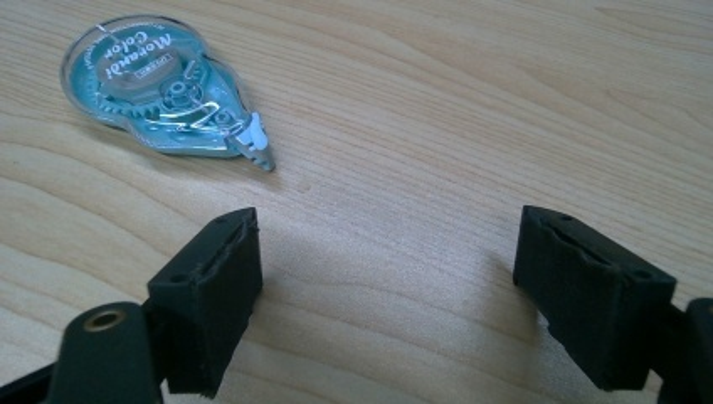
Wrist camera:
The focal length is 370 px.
Prompt: Point to the teal correction-tape dispenser.
Response: (160, 90)

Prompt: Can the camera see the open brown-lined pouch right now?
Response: no

Prompt: Is the point at (236, 327) at a shallower depth than the point at (224, 143)?
Response: yes

